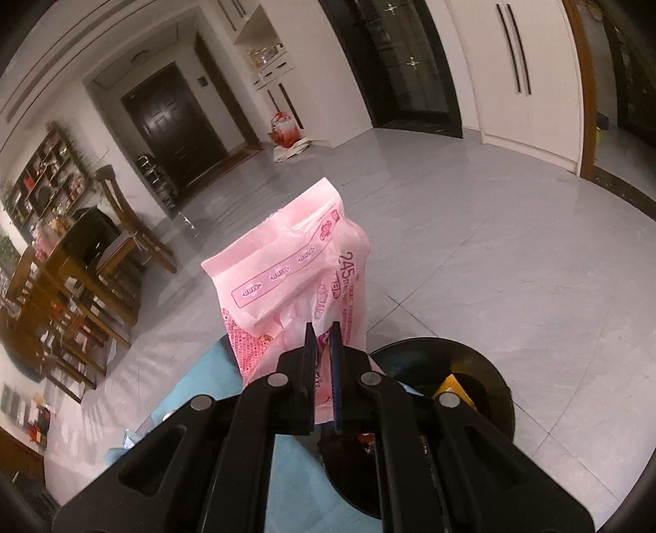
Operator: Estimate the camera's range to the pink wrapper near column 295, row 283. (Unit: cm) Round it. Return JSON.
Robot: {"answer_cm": 11}
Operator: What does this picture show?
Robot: A black gripper holds a pink printed plastic package near a round black bin in a home with a grey tiled floor, with a wooden table and chairs in the background.
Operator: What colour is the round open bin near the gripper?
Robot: The bin is black.
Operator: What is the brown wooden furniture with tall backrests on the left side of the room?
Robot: They are wooden dining chairs.
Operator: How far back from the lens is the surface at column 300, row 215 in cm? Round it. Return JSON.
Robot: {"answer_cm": 12}
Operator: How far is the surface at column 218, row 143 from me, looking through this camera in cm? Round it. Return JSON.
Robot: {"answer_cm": 364}
